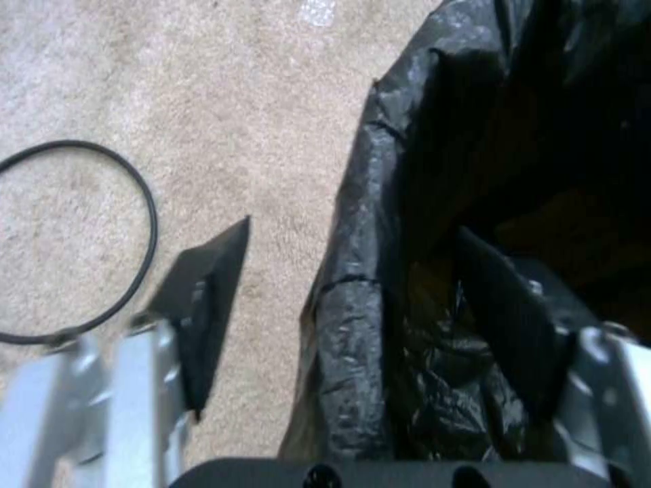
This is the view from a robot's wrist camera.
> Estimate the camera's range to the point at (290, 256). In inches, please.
15.5 in.
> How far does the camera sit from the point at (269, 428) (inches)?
I'd say 13.7 in.
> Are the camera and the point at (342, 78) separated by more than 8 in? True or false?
true
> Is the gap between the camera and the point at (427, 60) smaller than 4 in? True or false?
false
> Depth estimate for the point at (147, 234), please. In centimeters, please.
Approximately 37.3 cm.
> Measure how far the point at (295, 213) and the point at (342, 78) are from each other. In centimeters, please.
~17.2 cm
